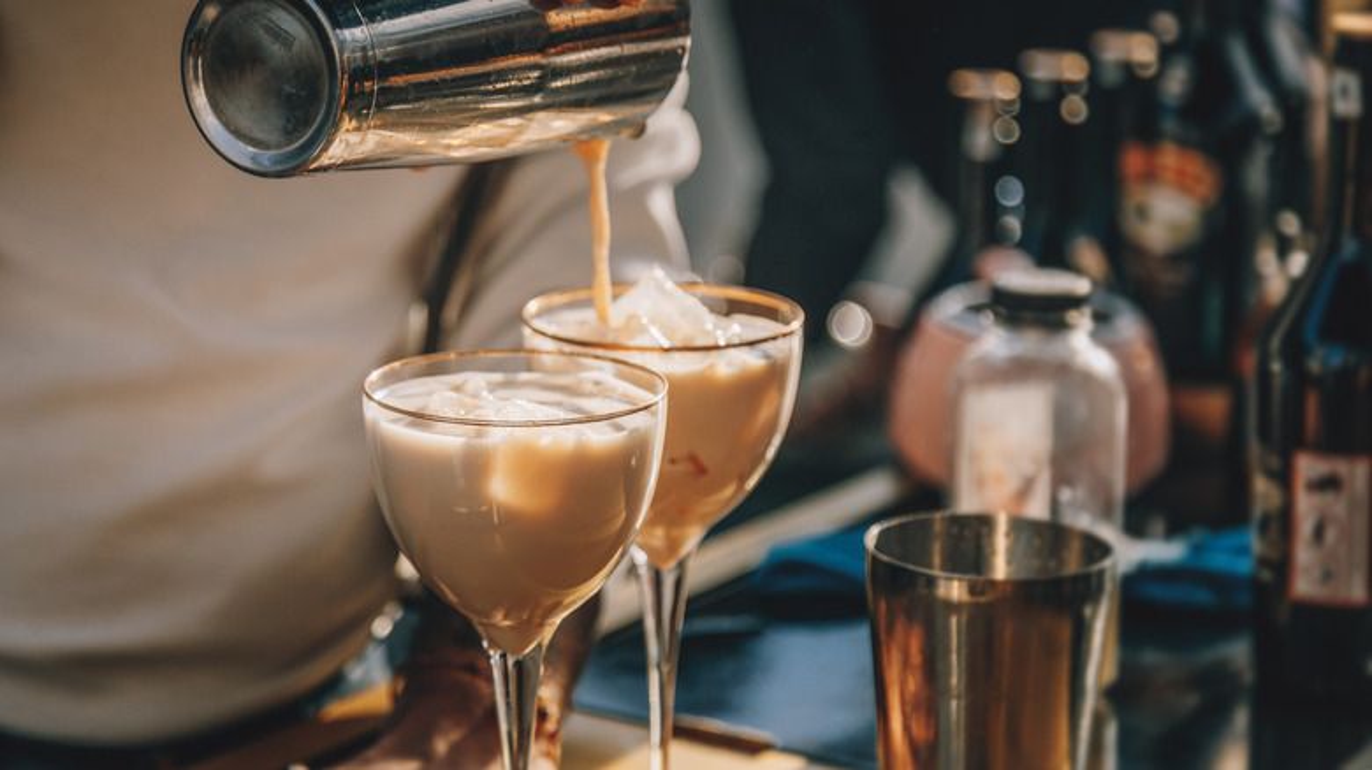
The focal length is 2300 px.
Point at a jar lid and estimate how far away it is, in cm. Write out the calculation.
Position in the image: (1040, 292)
Endpoints: (991, 292), (1089, 290)
Apparent size = sqrt((1089 - 991)^2 + (292 - 290)^2) = 98 px
Real size: about 4.1 cm
Distance from the camera = focal length * real size / apparent size = 2300 * 4.1 / 98 = 96.2 cm
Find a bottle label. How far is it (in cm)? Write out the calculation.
Position in the image: (1165, 211)
Endpoints: (1158, 299), (1170, 143)
Apparent size = sqrt((1170 - 1158)^2 + (299 - 143)^2) = 156 px
Real size: about 7.7 cm
Distance from the camera = focal length * real size / apparent size = 2300 * 7.7 / 156 = 113.5 cm
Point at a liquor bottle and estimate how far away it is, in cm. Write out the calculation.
Position in the image: (1110, 130)
Endpoints: (1096, 283), (1123, 27)
Apparent size = sqrt((1123 - 1096)^2 + (283 - 27)^2) = 257 px
Real size: about 12.9 cm
Distance from the camera = focal length * real size / apparent size = 2300 * 12.9 / 257 = 115.4 cm
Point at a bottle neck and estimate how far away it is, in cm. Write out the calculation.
Position in the image: (977, 178)
Endpoints: (970, 259), (980, 101)
Apparent size = sqrt((980 - 970)^2 + (259 - 101)^2) = 158 px
Real size: about 8.0 cm
Distance from the camera = focal length * real size / apparent size = 2300 * 8.0 / 158 = 116.5 cm
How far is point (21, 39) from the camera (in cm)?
87.9
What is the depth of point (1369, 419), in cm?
91.2
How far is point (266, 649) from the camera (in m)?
0.96
